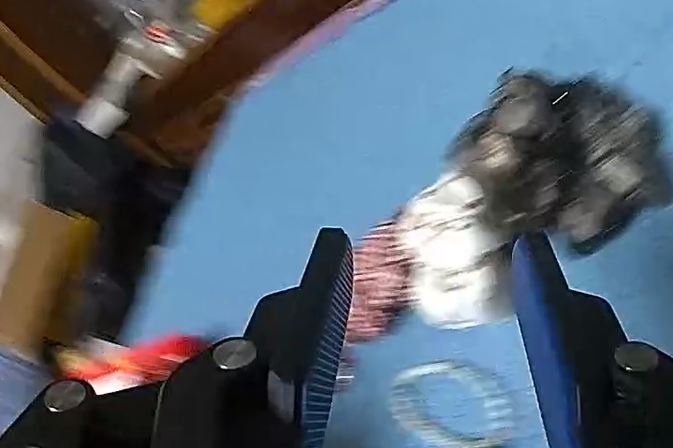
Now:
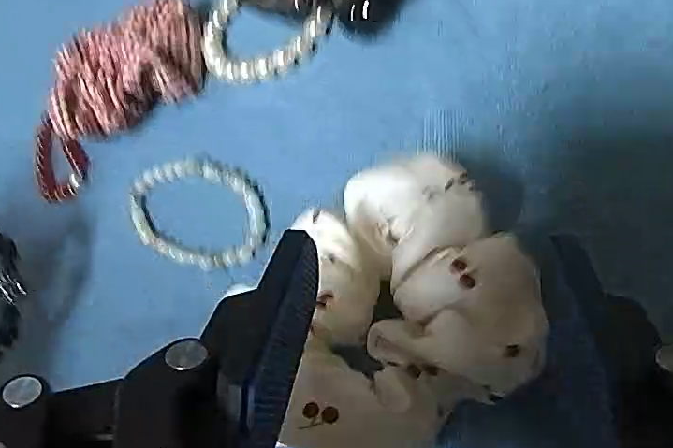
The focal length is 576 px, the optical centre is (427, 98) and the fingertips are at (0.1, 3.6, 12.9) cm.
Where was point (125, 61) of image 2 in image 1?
[379, 269]
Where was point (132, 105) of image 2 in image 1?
[388, 313]
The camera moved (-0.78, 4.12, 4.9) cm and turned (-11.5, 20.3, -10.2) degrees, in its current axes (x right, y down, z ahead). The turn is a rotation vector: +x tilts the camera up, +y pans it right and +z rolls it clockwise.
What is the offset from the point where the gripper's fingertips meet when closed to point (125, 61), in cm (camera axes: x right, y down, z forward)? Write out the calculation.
Same point in image 1: (379, 269)
Lens distortion: too large to triangulate
Depth by eye ≈ 23.9 cm
Right of the camera ≈ -13.9 cm
Down from the camera ≈ -1.7 cm
From the fingertips = (right, down, depth) - fingertips = (-13.9, -1.7, 23.9) - (0.1, 3.6, 12.9) = (-14.0, -5.3, 11.0) cm
Would closing now pinch that exact spot? no
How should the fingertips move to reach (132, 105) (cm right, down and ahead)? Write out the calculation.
Same point in image 1: (388, 313)
Lens distortion: too large to triangulate
Depth by eye ≈ 24.3 cm
Right of the camera ≈ -13.7 cm
Down from the camera ≈ 0.3 cm
From the fingertips = (right, down, depth) - fingertips = (-13.7, 0.3, 24.3) - (0.1, 3.6, 12.9) = (-13.8, -3.3, 11.4) cm
Would closing now pinch that exact spot? no
